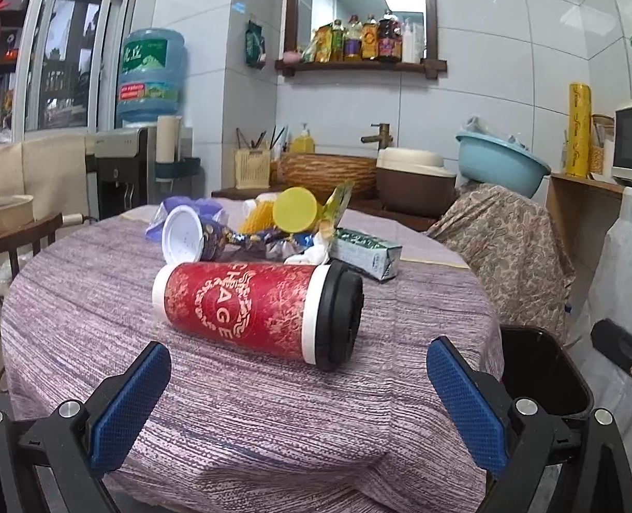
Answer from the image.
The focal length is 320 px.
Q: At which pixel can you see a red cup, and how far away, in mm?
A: <256, 310>, 233 millimeters
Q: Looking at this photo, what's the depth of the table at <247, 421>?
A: Roughly 192 millimeters.
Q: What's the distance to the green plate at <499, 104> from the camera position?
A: I can't tell, because I don't see any green plate.
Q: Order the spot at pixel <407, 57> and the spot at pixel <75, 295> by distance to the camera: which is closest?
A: The spot at pixel <75, 295> is nearer.
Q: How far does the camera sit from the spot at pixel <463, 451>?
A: It's about 222 millimeters away.
